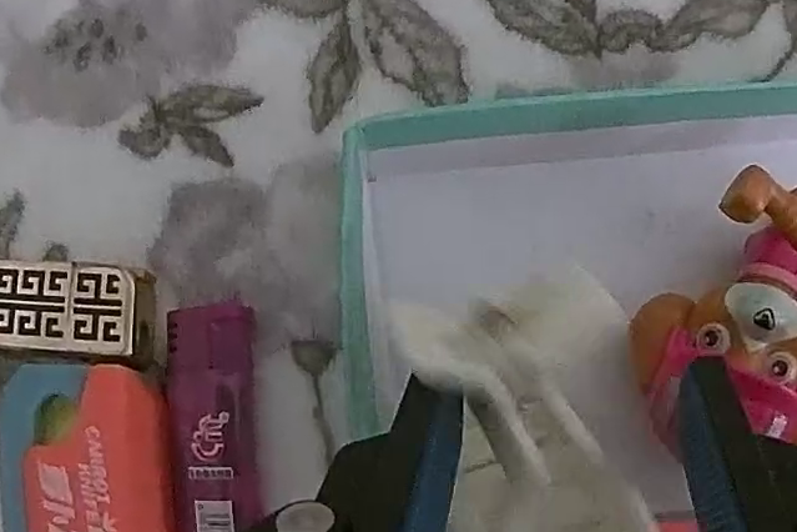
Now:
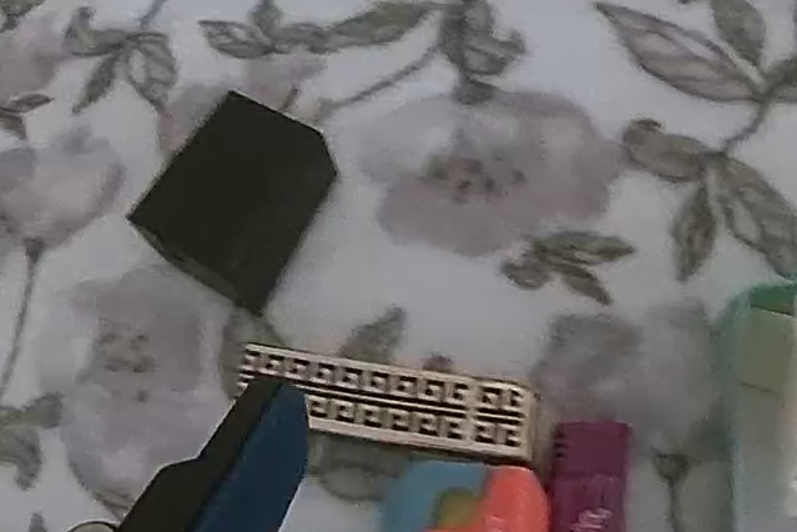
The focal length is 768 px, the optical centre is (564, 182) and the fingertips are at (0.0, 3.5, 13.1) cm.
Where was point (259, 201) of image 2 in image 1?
out of view
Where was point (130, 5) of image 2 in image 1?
out of view
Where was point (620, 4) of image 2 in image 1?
out of view
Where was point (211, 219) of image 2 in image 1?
out of view
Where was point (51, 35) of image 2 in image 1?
out of view
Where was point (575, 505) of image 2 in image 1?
[193, 407]
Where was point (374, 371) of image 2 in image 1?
out of view
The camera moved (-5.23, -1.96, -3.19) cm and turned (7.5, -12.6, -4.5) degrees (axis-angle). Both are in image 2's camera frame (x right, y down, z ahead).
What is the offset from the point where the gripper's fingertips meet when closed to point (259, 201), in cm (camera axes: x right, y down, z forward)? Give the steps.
In image 1: out of view, so can't triangulate
Estimated depth ≈ 19.4 cm
Right of the camera ≈ -8.2 cm
Down from the camera ≈ 0.5 cm
From the fingertips = (right, down, depth) - fingertips = (-8.2, 0.5, 19.4) - (0.0, 3.5, 13.1) = (-8.2, -3.0, 6.3) cm
Between the fingers? no
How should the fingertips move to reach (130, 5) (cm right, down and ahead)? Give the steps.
In image 1: out of view, so can't triangulate
Estimated depth ≈ 24.1 cm
Right of the camera ≈ -15.7 cm
Down from the camera ≈ -6.4 cm
From the fingertips = (right, down, depth) - fingertips = (-15.7, -6.4, 24.1) - (0.0, 3.5, 13.1) = (-15.7, -9.9, 11.0) cm
Between the fingers? no
